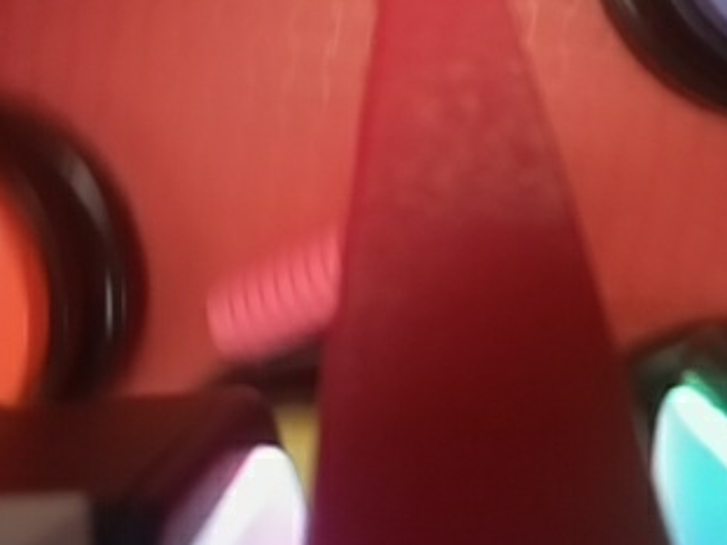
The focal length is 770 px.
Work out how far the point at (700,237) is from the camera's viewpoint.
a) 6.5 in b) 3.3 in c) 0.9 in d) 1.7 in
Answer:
a
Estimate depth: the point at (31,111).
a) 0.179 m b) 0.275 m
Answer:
a
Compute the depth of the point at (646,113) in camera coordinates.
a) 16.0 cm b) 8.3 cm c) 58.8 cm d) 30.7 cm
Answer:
a
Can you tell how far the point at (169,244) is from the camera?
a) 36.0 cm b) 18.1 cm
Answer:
b
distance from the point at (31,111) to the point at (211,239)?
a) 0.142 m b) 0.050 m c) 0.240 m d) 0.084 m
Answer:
b
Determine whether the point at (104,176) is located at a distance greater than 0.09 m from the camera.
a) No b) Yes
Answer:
b
